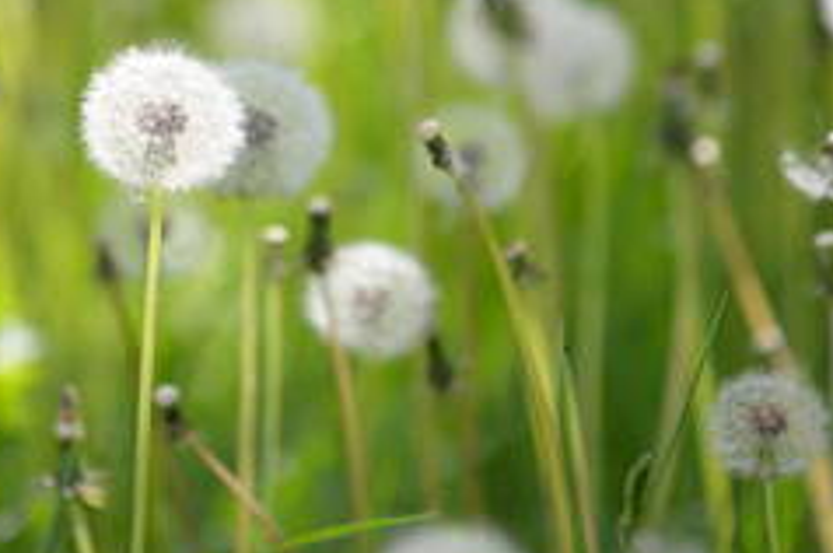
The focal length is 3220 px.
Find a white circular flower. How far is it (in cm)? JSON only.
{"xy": [159, 120], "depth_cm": 79.6}
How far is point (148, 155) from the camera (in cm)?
79.7
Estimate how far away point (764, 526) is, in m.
0.95
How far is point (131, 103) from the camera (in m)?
0.80
